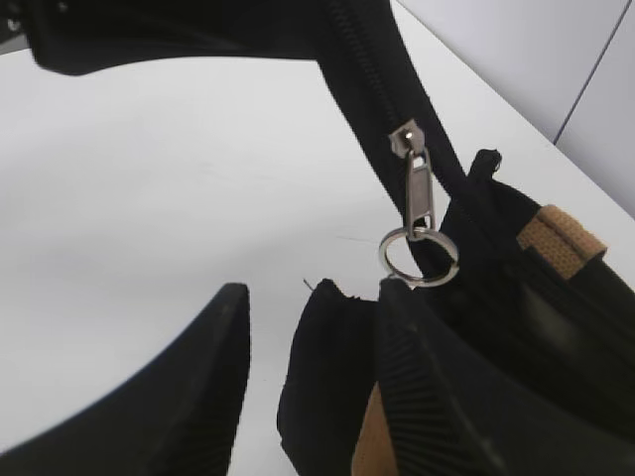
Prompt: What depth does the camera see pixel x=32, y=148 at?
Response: 17.8 inches

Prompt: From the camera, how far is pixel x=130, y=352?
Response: 13.1 inches

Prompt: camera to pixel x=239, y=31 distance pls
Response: 5.1 inches

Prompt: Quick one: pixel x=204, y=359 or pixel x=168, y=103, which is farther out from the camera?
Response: pixel x=168, y=103

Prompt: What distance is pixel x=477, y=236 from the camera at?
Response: 6.4 inches

